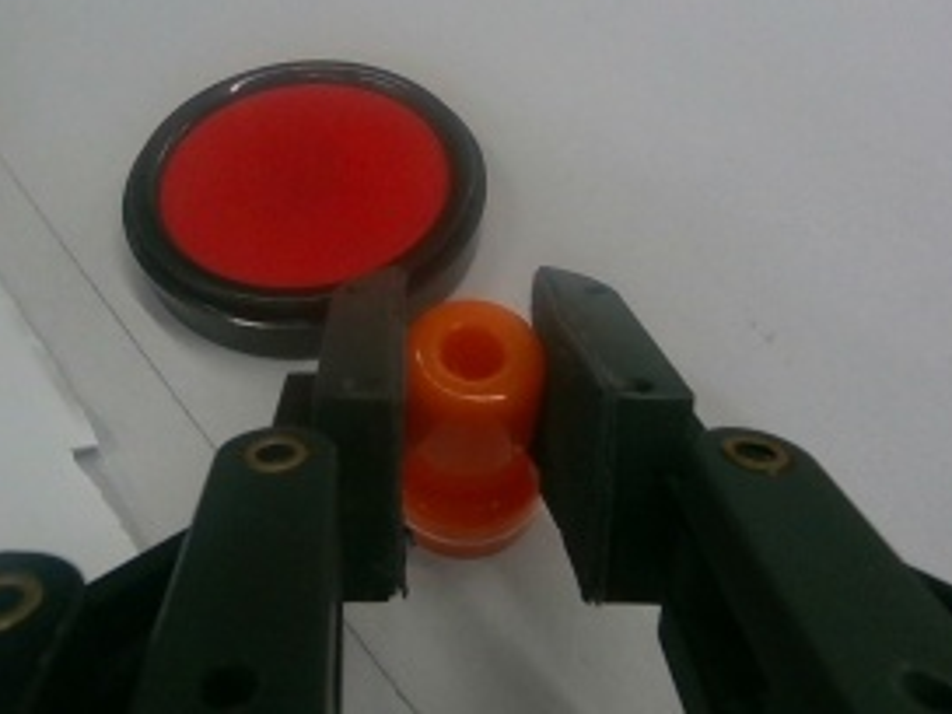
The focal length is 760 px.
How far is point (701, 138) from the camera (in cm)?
16.7
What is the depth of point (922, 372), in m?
0.130
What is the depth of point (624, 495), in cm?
7.1
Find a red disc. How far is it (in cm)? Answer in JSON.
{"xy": [302, 197], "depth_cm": 14.4}
